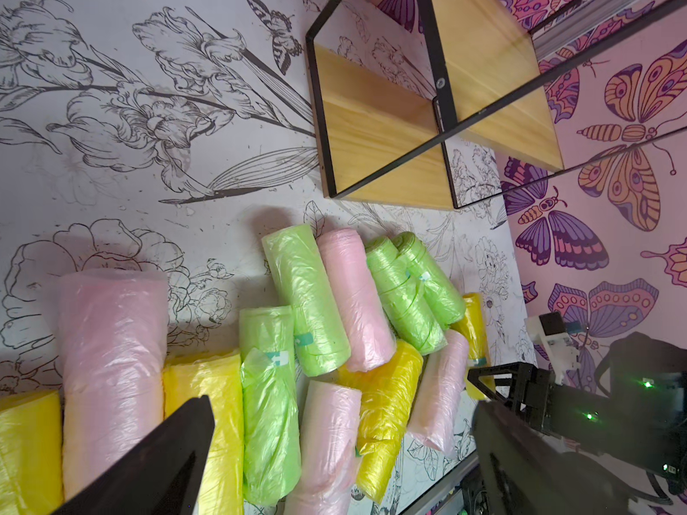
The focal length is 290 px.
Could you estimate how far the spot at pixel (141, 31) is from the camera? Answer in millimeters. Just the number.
258
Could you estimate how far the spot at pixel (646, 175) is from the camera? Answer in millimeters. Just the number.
547
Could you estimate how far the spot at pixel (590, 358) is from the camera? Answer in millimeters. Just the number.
619
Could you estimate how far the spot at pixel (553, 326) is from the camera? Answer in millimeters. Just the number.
401
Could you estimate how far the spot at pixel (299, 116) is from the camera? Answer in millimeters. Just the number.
353
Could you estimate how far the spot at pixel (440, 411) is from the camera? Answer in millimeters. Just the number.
353
